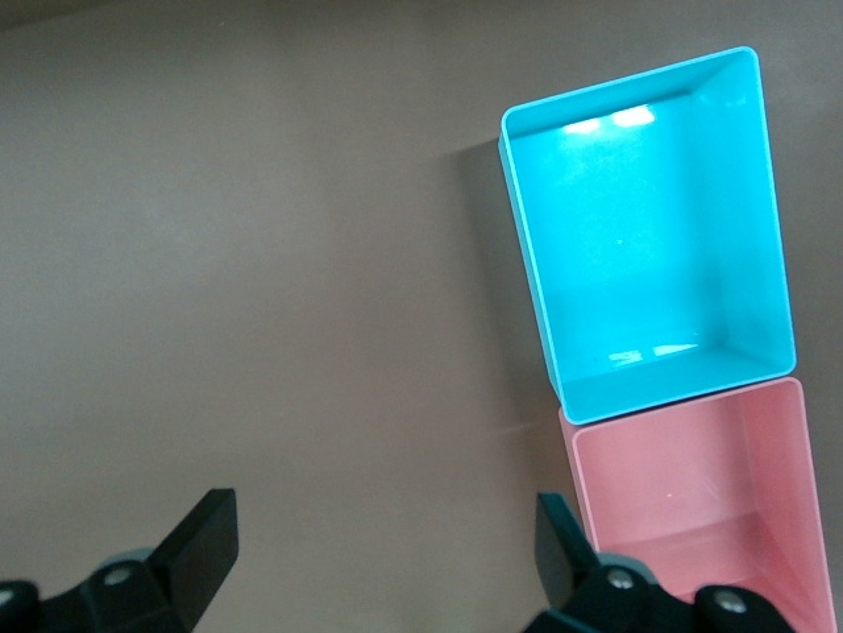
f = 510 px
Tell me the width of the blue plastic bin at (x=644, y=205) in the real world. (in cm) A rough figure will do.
About 25 centimetres
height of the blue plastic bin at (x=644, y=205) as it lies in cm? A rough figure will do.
About 9 centimetres
